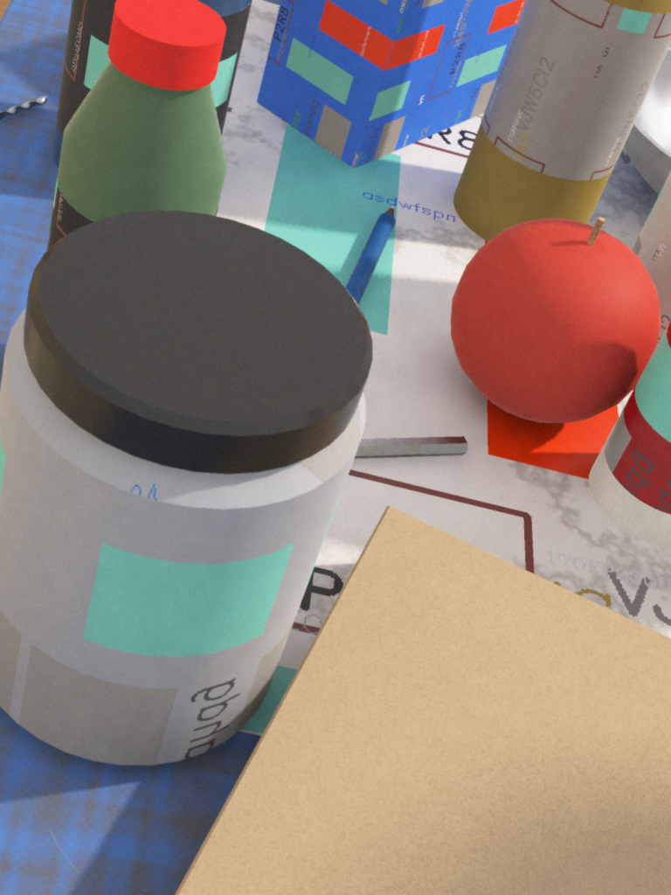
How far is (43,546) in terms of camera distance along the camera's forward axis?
0.298m

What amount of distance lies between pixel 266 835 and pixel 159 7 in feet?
0.711

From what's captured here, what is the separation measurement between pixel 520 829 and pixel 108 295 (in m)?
0.164

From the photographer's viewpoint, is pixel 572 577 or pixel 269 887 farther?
pixel 572 577

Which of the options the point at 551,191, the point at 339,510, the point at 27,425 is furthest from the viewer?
the point at 551,191

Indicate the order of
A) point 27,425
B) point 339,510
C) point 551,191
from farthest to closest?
point 551,191
point 339,510
point 27,425

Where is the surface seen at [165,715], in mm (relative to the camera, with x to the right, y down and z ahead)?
(-42, 66, 329)

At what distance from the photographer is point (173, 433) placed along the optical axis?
0.268m

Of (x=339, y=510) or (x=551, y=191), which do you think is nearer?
(x=339, y=510)

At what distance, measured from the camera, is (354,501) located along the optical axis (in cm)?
44.2

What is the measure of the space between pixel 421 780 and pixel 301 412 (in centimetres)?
11.1

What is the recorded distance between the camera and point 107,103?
1.194ft

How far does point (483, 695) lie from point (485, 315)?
5.93 inches

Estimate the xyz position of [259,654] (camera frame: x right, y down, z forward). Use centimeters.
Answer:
(-1.9, 5.1, 33.2)

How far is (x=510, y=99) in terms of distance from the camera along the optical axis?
0.546m

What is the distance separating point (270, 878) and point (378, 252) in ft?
0.971

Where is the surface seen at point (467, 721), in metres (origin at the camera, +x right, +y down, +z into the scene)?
(0.035, 0.072, 0.352)

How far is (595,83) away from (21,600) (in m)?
0.326

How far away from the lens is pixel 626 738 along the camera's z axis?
362 millimetres

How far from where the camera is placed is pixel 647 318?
18.14 inches

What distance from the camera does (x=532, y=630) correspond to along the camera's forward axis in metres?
0.382

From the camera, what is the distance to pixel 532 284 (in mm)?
452

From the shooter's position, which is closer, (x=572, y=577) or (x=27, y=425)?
(x=27, y=425)
